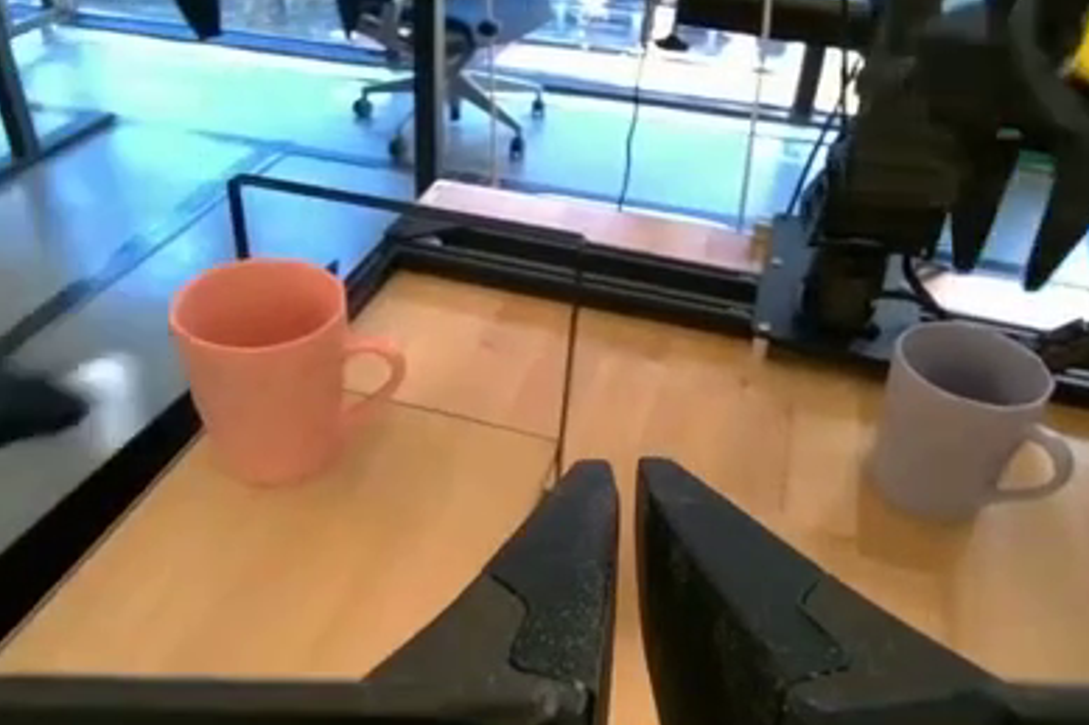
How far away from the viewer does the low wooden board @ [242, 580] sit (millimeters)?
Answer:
448
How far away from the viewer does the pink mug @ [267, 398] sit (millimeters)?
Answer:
467
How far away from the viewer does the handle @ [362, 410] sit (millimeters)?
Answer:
561
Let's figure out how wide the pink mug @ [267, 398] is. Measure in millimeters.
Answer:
119
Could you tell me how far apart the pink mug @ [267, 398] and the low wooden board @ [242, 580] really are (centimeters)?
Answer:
9
